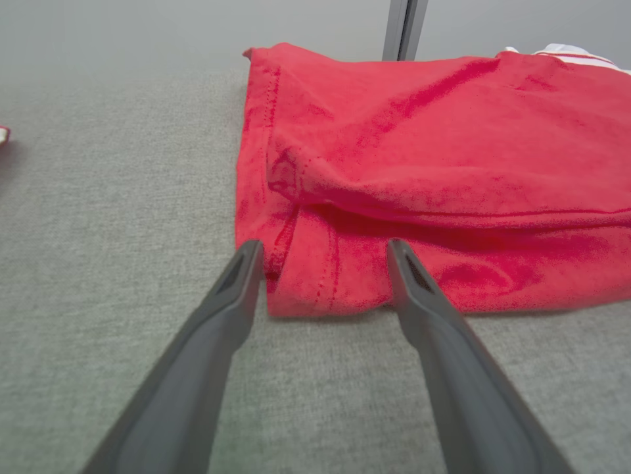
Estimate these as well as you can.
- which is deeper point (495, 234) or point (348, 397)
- Point (495, 234), it's more distant.
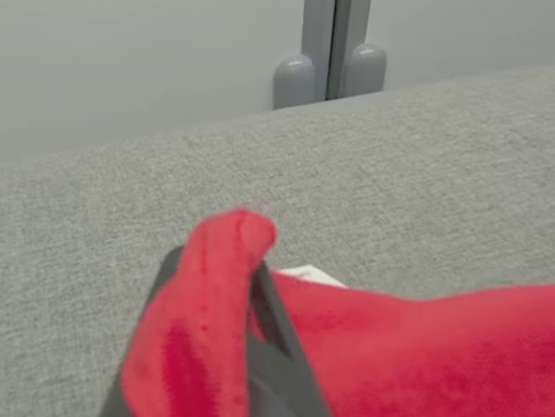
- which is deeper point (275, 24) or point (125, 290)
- Point (275, 24), it's more distant.
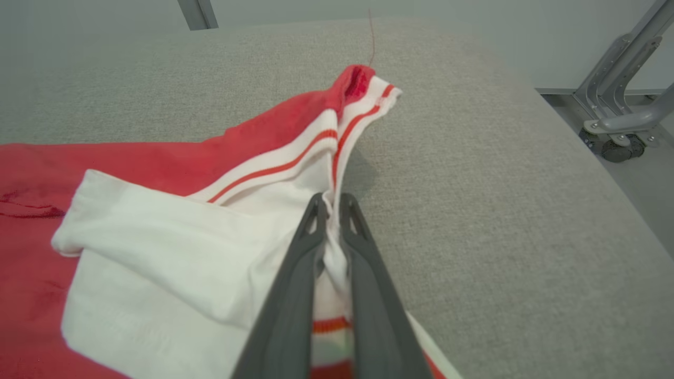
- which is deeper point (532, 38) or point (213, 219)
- Point (532, 38), it's more distant.
